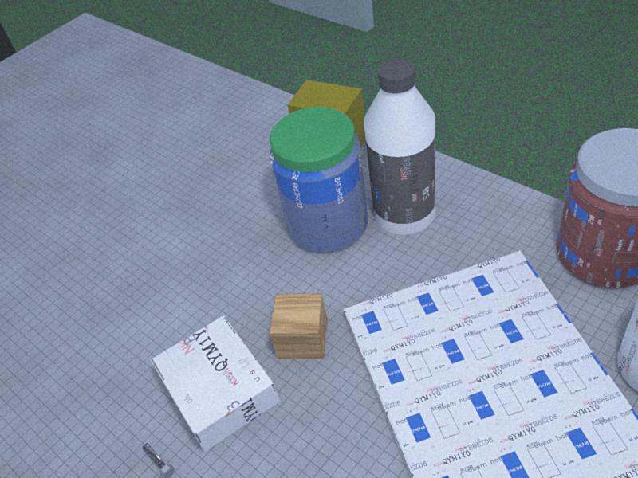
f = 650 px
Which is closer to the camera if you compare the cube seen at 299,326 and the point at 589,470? The point at 589,470
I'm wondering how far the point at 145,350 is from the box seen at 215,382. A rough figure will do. 100 mm
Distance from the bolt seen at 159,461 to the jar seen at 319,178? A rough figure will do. 258 mm
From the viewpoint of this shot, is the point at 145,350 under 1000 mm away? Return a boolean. True
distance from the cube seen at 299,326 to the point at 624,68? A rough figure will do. 1644 mm
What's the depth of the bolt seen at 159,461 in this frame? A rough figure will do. 499 mm
